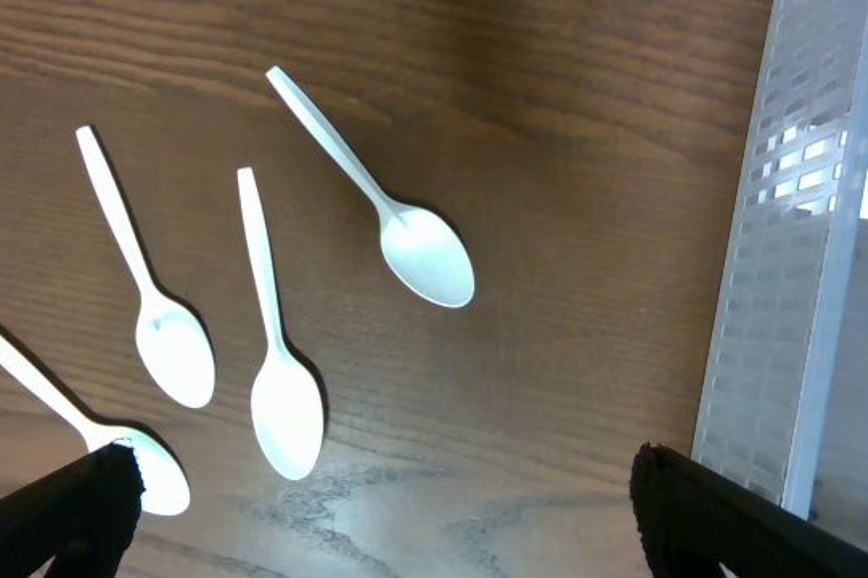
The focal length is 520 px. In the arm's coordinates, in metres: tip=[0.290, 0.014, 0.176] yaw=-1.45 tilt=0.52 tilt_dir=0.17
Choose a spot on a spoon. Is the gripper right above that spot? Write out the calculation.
Spoon: at (167, 487)
Where the gripper would land: (386, 373)
Offset right in the image ≈ -0.119 m
Offset up in the image ≈ -0.063 m
Image right, in the arm's axes = (cos(yaw), sin(yaw)) = (cos(-1.45), sin(-1.45)) = (0.121, -0.993)
Image up, in the arm's axes = (-sin(yaw), cos(yaw)) = (0.993, 0.121)
Move = offset right * image right + offset up * image up = -0.119 * (0.121, -0.993) + (-0.063) * (0.993, 0.121) = (-0.077, 0.111) m
Goal = tip + move = (0.290, 0.014) + (-0.077, 0.111) = (0.213, 0.125) m
Distance to move = sqrt((-0.077)^2 + 0.111^2) = 0.135 m
Lined up (within 0.02 m)? 0.135 >= 0.02, so no
